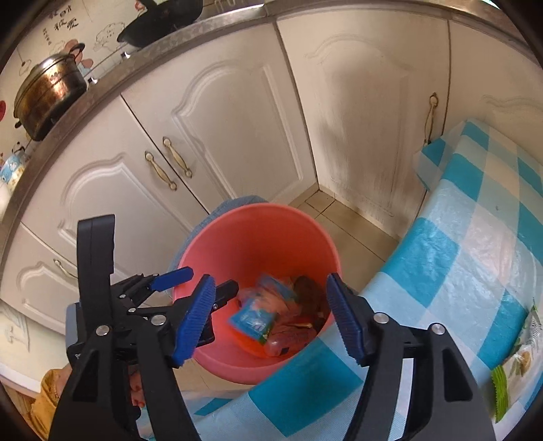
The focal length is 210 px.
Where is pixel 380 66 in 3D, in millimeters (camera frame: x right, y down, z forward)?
(206, -305, 275)

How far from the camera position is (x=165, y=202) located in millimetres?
494

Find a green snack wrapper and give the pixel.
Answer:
(512, 370)

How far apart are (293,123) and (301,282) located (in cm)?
47.0

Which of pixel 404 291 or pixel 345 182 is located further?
pixel 345 182

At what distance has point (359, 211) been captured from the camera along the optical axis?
0.733 meters

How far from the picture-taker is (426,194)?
40.7 centimetres

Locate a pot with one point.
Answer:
(51, 92)

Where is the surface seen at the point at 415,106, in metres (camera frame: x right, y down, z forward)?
(0.271, -0.227, 0.281)

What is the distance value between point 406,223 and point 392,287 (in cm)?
54.2

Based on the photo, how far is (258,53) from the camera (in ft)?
1.297

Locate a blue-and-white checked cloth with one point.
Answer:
(468, 237)

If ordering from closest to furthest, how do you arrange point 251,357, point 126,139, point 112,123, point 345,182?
point 251,357 < point 112,123 < point 126,139 < point 345,182

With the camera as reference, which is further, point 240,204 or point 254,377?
point 240,204

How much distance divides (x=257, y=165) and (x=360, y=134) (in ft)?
1.033

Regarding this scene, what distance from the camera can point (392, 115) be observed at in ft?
1.127

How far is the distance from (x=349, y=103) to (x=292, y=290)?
1.474ft

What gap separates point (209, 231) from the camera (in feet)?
0.946

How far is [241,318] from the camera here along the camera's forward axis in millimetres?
348

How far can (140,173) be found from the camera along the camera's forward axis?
410 mm
